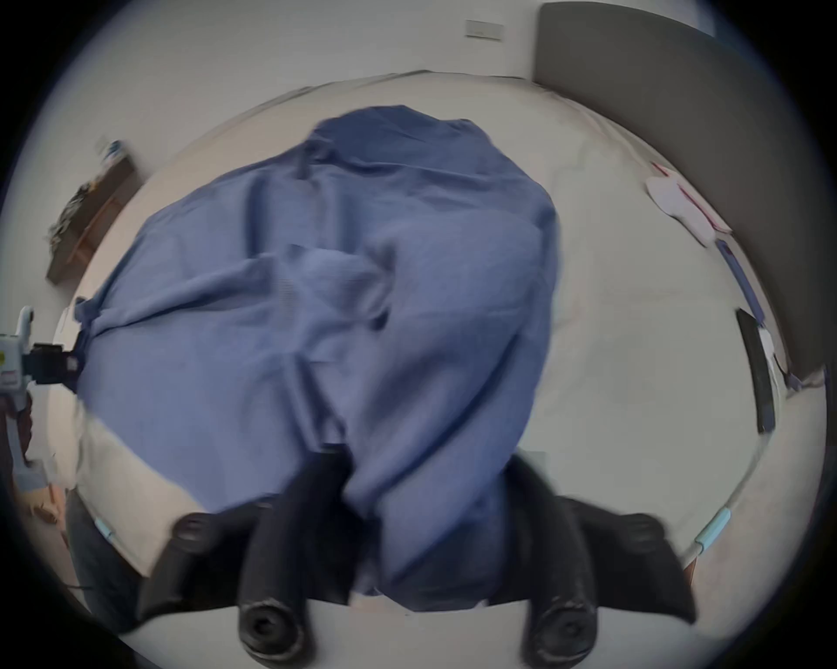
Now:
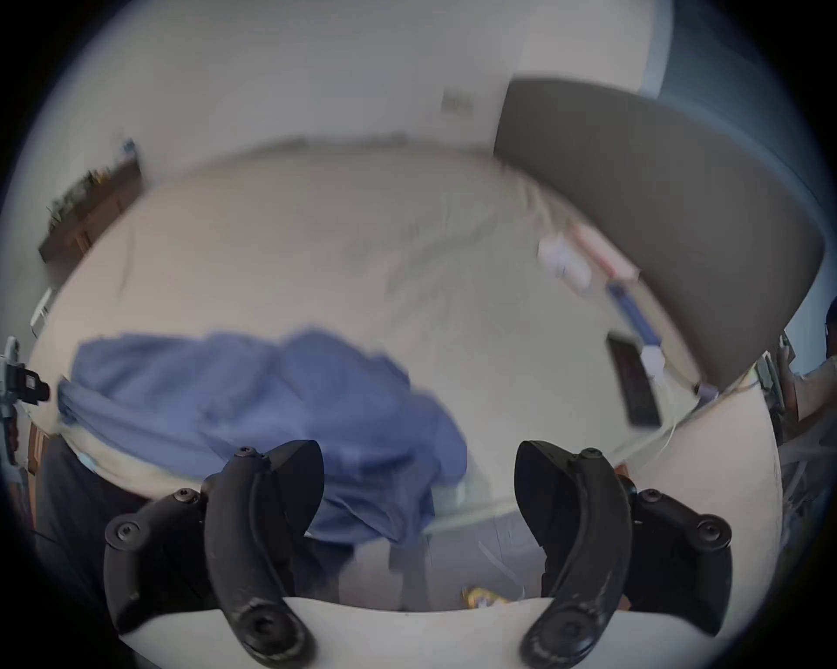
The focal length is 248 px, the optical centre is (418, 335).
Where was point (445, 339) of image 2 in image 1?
[623, 335]
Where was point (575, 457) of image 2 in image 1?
on the gripper
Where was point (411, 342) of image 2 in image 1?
[581, 349]
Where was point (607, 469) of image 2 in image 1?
on the gripper
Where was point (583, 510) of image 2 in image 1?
on the gripper
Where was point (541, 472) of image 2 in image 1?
on the gripper
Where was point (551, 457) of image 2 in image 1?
on the gripper
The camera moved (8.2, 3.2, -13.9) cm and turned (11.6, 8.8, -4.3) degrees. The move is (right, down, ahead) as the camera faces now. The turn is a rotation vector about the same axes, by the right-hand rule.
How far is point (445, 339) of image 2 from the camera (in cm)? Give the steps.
Match in image 1: (623, 335)
Lens distortion: too large to triangulate
Depth: about 28.2 cm
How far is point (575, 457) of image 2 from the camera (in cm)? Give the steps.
Match in image 1: it moves with the camera, so can't triangulate
Depth: about 7.0 cm
